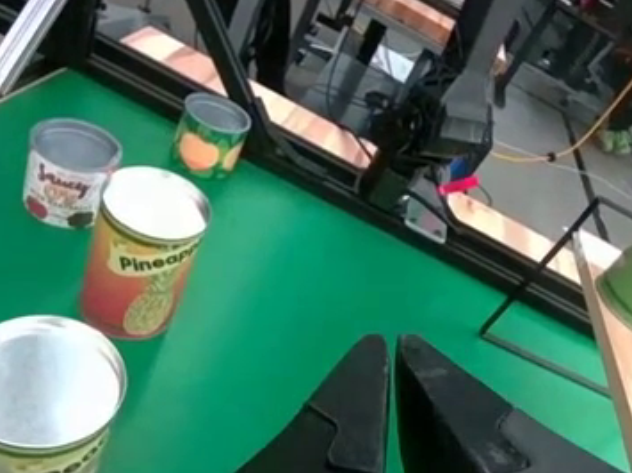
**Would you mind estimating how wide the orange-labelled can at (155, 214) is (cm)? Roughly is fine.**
approximately 6 cm

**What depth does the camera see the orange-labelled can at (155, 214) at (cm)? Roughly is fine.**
approximately 35 cm

